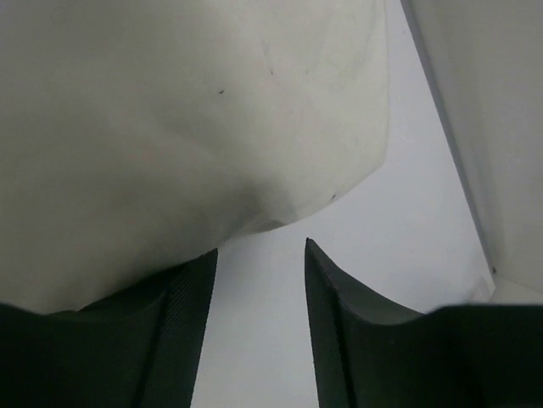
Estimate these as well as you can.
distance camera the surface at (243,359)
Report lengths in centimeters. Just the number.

20.5

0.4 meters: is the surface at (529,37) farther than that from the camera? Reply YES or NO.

NO

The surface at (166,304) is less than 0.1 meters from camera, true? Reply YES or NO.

YES

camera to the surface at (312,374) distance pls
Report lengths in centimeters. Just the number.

27.5

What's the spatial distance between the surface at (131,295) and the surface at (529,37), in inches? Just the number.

10.9

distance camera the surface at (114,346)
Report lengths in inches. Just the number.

2.1

